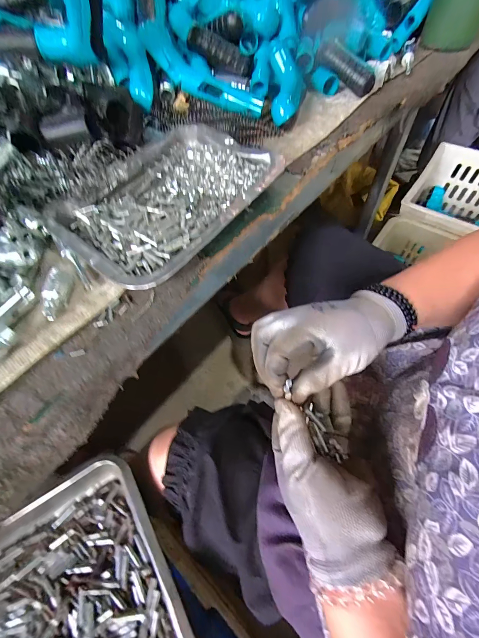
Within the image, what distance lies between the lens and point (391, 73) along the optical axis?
50.6 cm

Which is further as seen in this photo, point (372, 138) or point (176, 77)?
point (372, 138)

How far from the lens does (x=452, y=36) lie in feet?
1.882

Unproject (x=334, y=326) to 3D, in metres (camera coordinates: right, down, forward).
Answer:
(0.082, 0.007, 0.247)

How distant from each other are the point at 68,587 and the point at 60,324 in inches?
10.89

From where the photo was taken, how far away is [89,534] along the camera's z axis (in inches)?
12.82

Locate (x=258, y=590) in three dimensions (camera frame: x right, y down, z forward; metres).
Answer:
(0.019, 0.269, 0.283)

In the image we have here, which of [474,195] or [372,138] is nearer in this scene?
[372,138]

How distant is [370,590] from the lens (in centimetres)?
19.8

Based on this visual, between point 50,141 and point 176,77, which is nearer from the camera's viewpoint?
point 50,141

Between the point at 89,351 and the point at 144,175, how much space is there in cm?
24.9

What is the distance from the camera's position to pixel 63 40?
0.360 m

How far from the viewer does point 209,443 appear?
1.039ft

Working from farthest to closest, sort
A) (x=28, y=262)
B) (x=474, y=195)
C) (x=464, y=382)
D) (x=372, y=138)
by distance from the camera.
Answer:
(x=474, y=195) > (x=372, y=138) > (x=28, y=262) > (x=464, y=382)

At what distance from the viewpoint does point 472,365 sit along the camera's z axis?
187 mm

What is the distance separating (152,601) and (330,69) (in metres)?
0.755

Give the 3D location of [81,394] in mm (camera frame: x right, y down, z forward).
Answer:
(-137, 66, 248)

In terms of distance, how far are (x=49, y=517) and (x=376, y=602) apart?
35.4 centimetres

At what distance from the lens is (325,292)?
511 mm

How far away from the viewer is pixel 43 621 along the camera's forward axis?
28.7 cm

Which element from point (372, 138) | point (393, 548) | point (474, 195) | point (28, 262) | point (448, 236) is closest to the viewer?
point (393, 548)

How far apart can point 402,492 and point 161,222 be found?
1.159 feet

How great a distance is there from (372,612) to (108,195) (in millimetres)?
469
